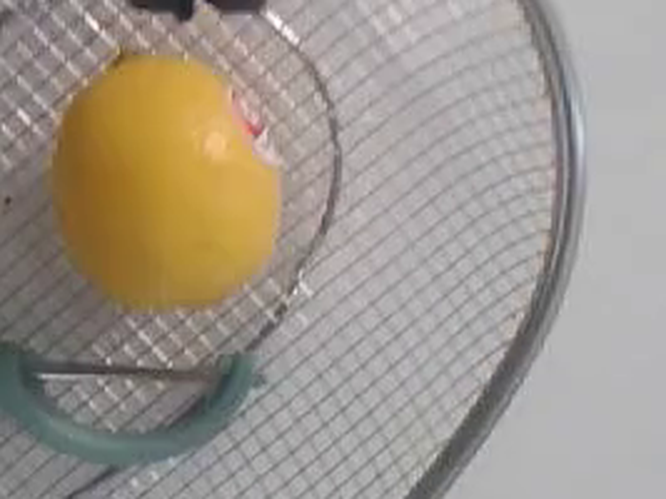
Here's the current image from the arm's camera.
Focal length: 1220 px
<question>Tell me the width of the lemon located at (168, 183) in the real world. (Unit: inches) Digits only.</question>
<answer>2.2</answer>
